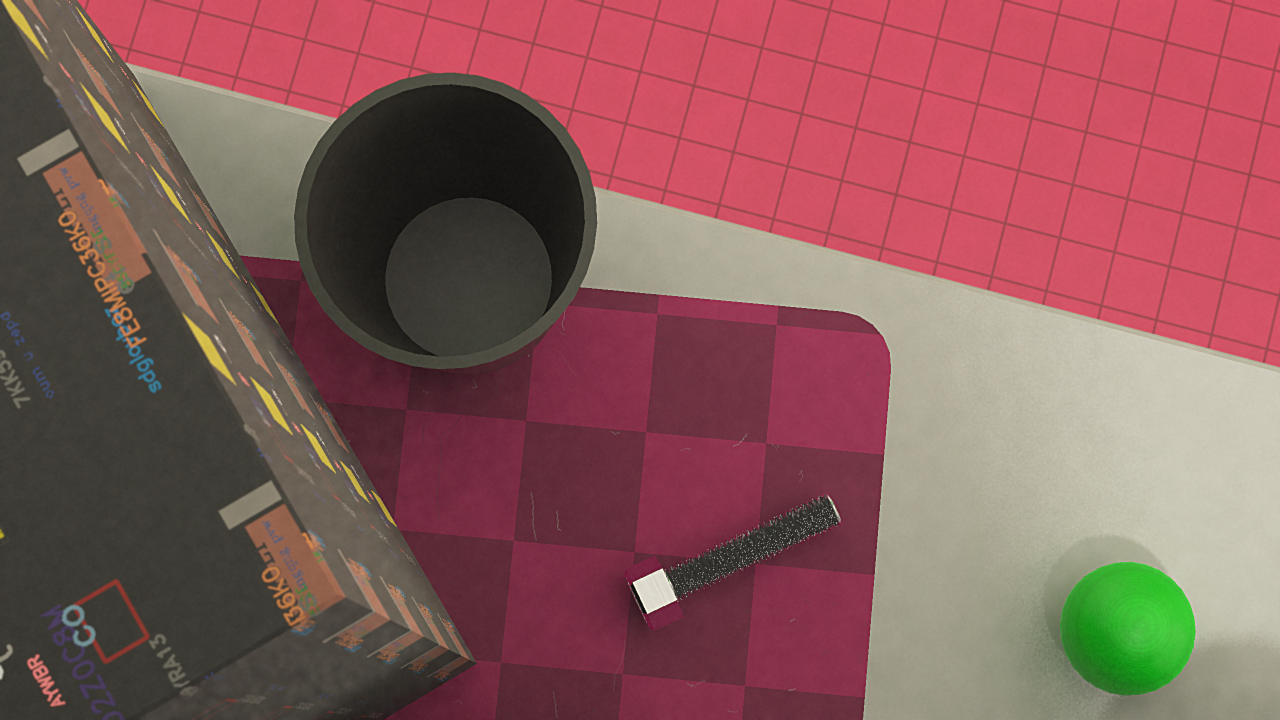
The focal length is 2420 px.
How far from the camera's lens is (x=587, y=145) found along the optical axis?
1608 millimetres

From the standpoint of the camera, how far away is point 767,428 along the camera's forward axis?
65.7 centimetres

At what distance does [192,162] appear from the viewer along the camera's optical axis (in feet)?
2.197

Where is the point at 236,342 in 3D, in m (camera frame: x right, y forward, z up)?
(-0.076, 0.455, 0.003)

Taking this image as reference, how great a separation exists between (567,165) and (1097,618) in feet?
0.582

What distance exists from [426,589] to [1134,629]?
0.179 m

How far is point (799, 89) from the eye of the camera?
161.3 centimetres

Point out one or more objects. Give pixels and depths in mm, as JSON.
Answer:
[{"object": "bolt", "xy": [735, 555], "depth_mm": 639}, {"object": "cup", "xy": [446, 222], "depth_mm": 662}]

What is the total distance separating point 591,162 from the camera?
1606 millimetres

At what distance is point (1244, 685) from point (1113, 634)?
5.4 centimetres

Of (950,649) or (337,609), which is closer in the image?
(337,609)

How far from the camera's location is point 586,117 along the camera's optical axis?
161.1cm

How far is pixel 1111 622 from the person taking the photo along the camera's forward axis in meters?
0.615

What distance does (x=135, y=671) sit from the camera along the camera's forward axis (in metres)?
0.363

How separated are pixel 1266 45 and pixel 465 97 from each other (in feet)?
3.699

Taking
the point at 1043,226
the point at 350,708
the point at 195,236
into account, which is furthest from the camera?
the point at 1043,226

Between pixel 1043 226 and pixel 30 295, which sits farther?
pixel 1043 226

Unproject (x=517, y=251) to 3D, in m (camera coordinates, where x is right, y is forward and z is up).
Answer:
(-0.033, 0.661, 0.030)
